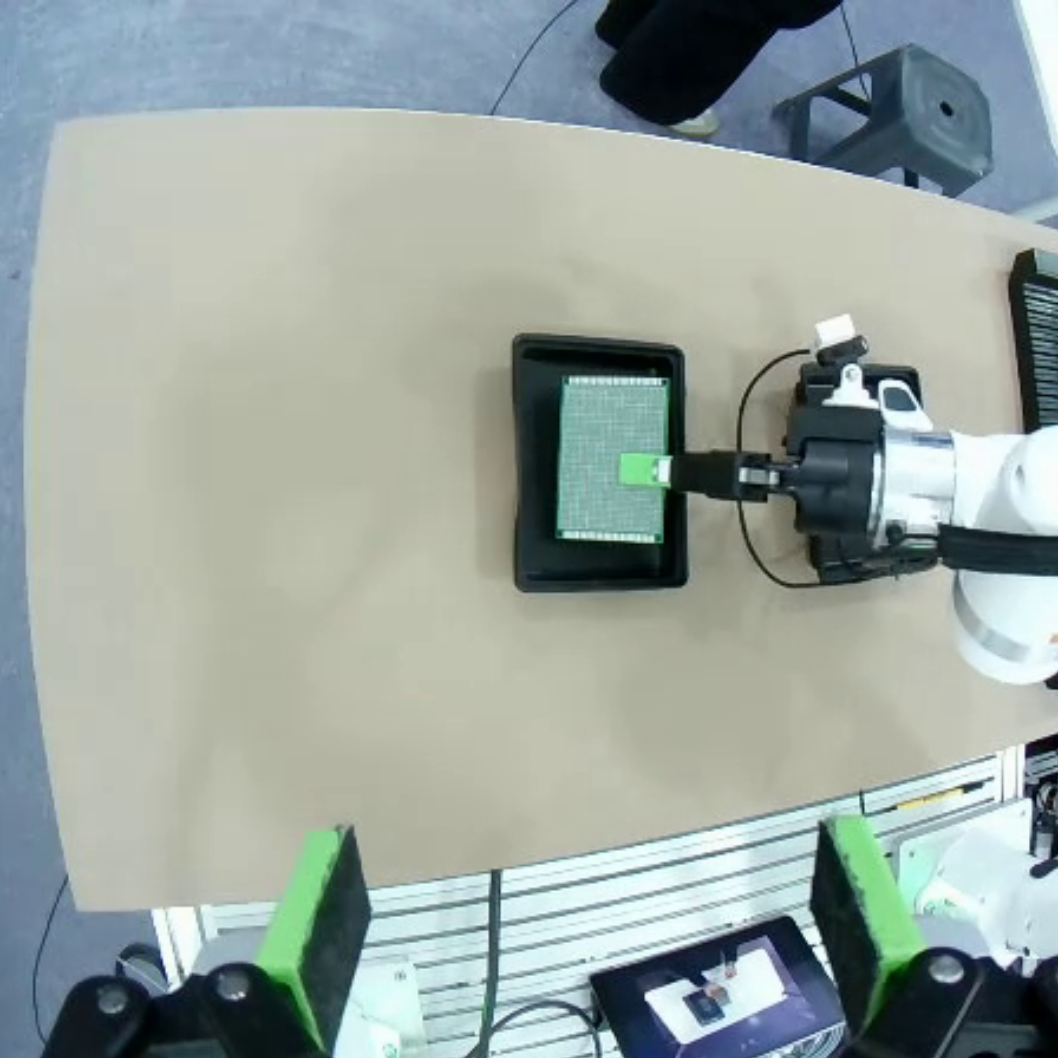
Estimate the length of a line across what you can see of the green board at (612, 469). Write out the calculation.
Physical size ≈ 12.0 cm
Endpoints: (609, 541), (616, 376)
Apparent size = √((616 - 609)² + (541 - 376)²) = 165 px
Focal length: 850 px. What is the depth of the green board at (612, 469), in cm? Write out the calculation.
Distance = focal length × physical size / apparent size = 850 × 12.0 / 165 = 61.8 cm
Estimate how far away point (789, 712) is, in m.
0.731
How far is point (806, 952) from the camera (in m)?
0.848
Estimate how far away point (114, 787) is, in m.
0.532
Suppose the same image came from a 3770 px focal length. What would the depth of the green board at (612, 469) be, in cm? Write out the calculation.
Distance = focal length × physical size / apparent size = 3770 × 12.0 / 165 = 274.2 cm
